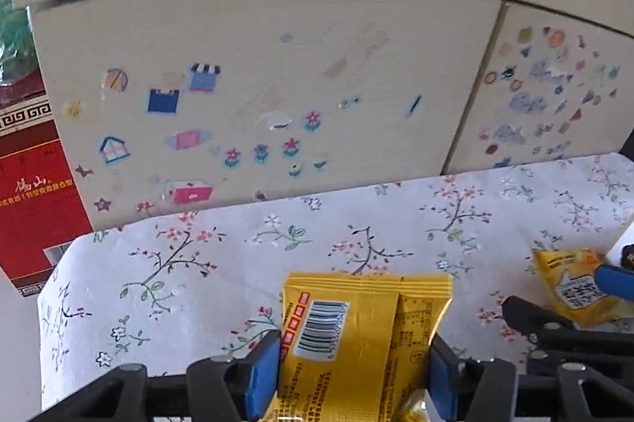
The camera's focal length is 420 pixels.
If a detector's box for the barcode at x=319, y=336 landed squarely on the yellow snack packet at x=566, y=273, is the box displaced to the left or right of where it belongs?
right
To make the barcode at x=319, y=336's bounding box enclose the yellow snack packet at x=566, y=273 as well, do you extend it on the right or left side?
right
If the camera were focused on the yellow snack packet at x=566, y=273, would switching to the barcode at x=319, y=336 mean focusing farther away?
no
Which way should I slide the picture under the crop box to centre the cardboard box at x=44, y=220, left or right?
right
Compared with panning right, does panning the camera left carry less or more chance of the cardboard box at x=44, y=220 blocking the middle of the view?
more
